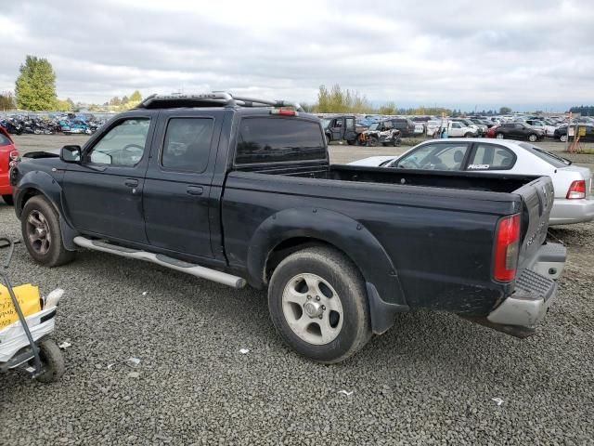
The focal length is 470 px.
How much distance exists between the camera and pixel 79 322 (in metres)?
3.91

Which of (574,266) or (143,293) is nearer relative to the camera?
(143,293)

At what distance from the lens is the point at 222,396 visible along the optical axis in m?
2.95

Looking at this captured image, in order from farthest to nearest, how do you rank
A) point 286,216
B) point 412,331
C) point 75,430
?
point 412,331 > point 286,216 > point 75,430

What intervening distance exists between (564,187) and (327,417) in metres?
5.30

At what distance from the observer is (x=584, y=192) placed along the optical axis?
21.1 ft

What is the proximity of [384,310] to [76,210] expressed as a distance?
3.40 metres

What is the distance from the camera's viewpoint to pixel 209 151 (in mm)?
3807

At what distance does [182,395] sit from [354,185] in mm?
1707

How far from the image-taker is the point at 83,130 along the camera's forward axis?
136 feet

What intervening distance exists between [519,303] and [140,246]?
10.4 feet

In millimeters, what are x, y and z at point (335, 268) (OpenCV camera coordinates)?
(252, 294, 3084)

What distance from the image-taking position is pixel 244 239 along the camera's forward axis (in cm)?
356

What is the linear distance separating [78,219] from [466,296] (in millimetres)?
3860

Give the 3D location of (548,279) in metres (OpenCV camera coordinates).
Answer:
(1.71, 0.38, 3.22)

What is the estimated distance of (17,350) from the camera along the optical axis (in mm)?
2771

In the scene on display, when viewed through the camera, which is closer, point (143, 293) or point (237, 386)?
point (237, 386)

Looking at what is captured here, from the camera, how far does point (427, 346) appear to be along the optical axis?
364 centimetres

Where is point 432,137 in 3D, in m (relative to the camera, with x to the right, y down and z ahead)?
(10.77, -6.84, 37.66)

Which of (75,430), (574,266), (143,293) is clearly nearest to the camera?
(75,430)

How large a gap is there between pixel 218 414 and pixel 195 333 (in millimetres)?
1107

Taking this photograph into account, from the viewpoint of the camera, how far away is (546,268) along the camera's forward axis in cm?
338
